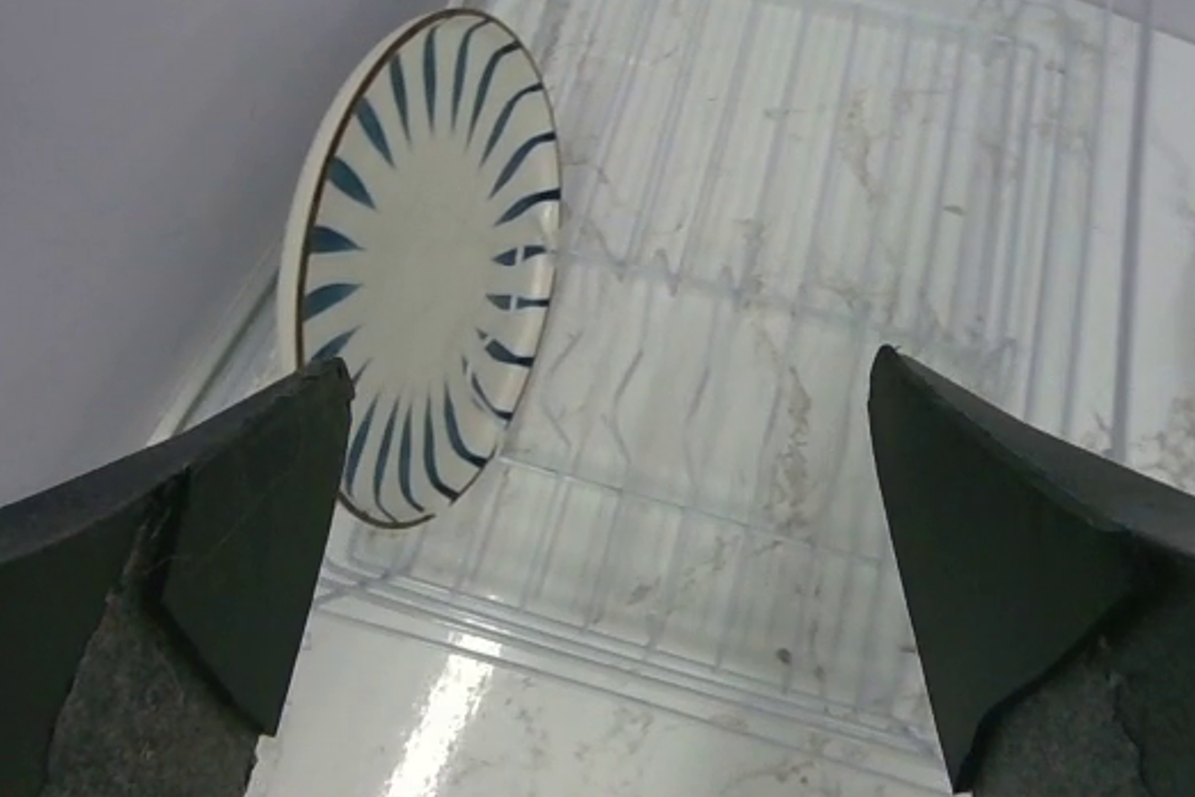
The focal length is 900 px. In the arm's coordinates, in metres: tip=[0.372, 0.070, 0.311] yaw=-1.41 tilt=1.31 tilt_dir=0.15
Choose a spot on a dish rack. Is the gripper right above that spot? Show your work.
Dish rack: at (845, 72)
Spot straight below the gripper: (594, 570)
Gap right in the image ≈ 0.146 m
Gap up in the image ≈ 0.275 m
Image right, in the arm's axes = (cos(yaw), sin(yaw)) = (cos(-1.41), sin(-1.41)) = (0.160, -0.987)
Image up, in the arm's axes = (-sin(yaw), cos(yaw)) = (0.987, 0.160)
Move = gap right * image right + gap up * image up = 0.146 * (0.160, -0.987) + 0.275 * (0.987, 0.160) = (0.295, -0.100) m
Target = tip + move = (0.372, 0.070) + (0.295, -0.100) = (0.667, -0.030) m
Distance to move = sqrt(0.295^2 + (-0.100)^2) = 0.311 m
Lined up (within 0.02 m)? 0.311 >= 0.02, so no
